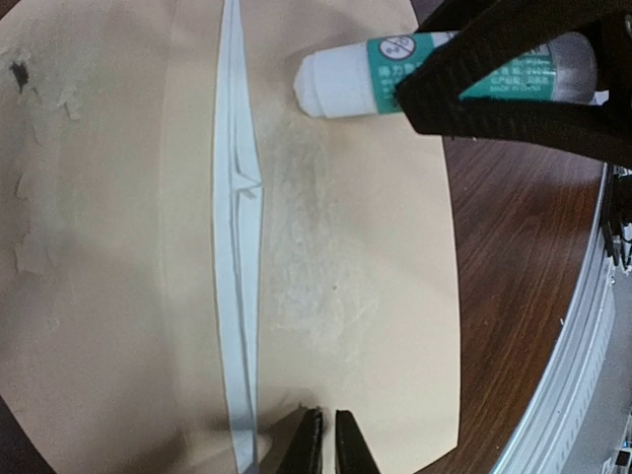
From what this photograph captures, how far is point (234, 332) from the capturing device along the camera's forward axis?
0.086m

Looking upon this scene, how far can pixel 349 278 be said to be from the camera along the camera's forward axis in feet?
0.349

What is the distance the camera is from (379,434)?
10.7cm

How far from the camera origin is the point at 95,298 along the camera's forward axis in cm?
6.8

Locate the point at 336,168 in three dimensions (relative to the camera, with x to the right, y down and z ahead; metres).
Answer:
(0.006, -0.022, 0.109)

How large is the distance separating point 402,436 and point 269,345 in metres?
0.068

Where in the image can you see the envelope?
(377, 298)

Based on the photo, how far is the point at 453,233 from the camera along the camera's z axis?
5.40 inches

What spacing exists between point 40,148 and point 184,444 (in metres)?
0.084

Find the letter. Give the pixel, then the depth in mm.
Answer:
(235, 298), 87 mm

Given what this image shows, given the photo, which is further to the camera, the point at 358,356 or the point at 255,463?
the point at 358,356

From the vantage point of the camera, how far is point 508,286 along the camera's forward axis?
15.8cm

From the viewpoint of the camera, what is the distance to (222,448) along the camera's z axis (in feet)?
0.259

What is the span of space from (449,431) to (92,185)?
16.0 cm

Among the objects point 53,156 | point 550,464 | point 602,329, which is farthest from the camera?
point 602,329

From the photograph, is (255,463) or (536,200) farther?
(536,200)

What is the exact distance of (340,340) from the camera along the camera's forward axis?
0.102m

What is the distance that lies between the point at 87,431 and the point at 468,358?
5.71 inches

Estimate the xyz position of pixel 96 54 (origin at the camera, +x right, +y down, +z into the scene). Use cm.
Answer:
(-6.1, -5.1, 7.2)
